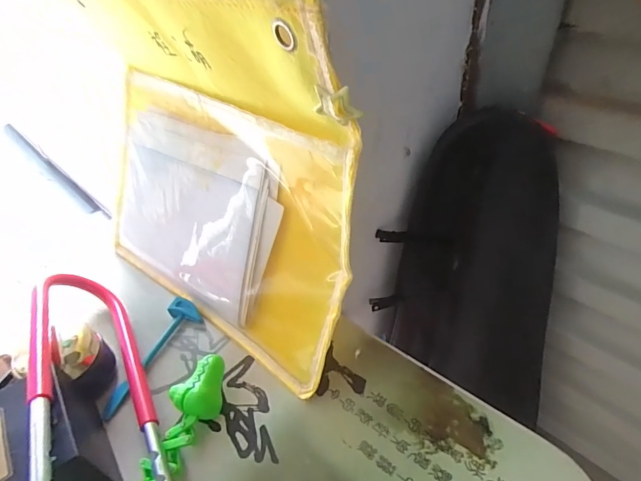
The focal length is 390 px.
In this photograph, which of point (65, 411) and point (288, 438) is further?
point (288, 438)

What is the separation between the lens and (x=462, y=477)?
269 millimetres

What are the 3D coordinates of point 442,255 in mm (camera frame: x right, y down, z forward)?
(119, 15, 377)

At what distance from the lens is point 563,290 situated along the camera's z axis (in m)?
0.430

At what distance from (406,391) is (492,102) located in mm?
267

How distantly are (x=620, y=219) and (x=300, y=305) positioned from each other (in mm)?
307

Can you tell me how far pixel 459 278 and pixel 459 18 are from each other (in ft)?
0.764

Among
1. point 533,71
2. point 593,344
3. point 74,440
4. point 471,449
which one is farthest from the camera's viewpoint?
point 593,344

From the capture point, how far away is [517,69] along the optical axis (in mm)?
326

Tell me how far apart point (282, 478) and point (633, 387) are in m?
0.418

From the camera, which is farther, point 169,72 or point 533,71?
point 169,72

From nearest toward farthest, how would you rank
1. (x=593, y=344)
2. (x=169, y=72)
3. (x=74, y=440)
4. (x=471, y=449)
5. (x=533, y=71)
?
1. (x=74, y=440)
2. (x=471, y=449)
3. (x=533, y=71)
4. (x=169, y=72)
5. (x=593, y=344)

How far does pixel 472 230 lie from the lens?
0.366 metres

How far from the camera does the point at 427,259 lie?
37.9 cm

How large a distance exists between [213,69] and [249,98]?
0.109 ft

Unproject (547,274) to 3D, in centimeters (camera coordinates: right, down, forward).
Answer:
(22.9, 3.4, 38.8)

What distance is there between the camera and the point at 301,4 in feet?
0.563

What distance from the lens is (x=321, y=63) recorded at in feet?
0.628

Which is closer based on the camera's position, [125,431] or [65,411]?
[65,411]

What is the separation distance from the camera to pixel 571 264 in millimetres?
411

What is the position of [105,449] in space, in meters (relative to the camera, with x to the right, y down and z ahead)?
(-0.161, 0.156, 0.296)

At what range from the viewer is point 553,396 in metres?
0.517

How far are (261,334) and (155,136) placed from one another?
0.237 meters
